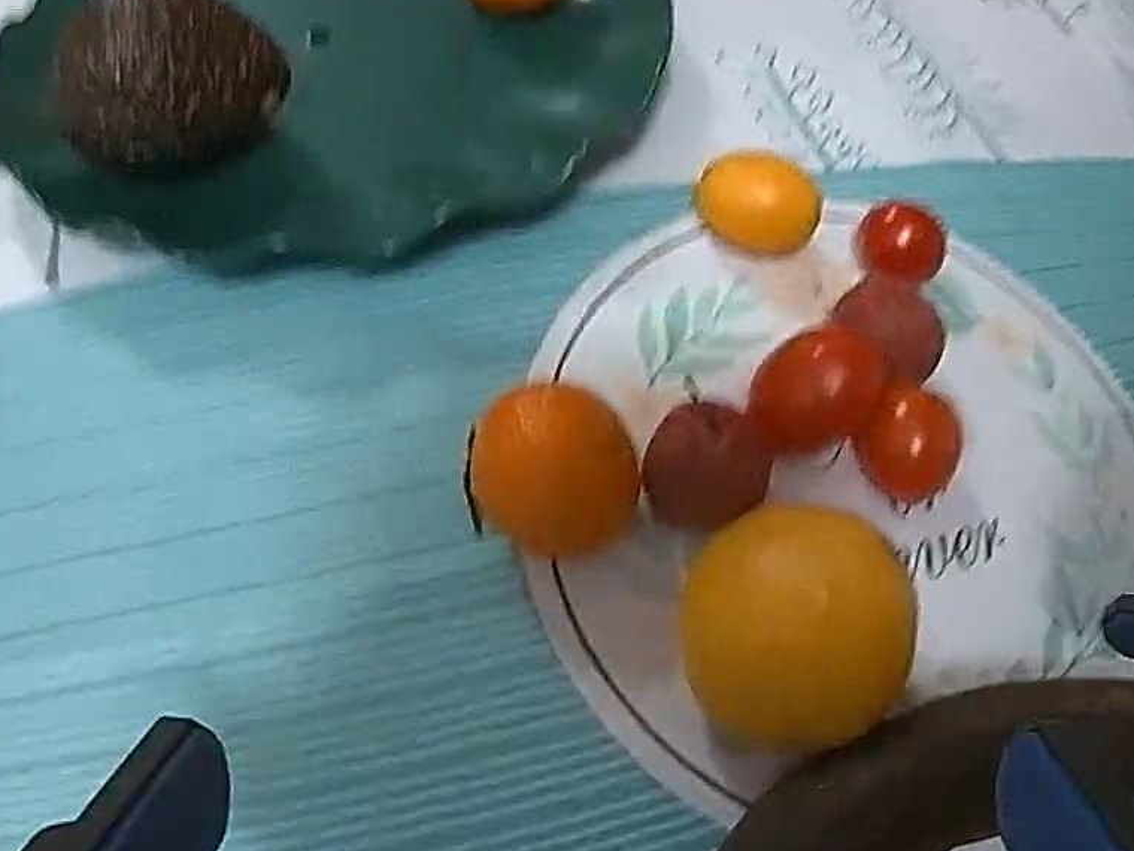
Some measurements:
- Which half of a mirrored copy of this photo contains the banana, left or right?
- left
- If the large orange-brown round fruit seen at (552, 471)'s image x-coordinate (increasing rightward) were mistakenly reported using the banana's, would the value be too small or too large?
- too large
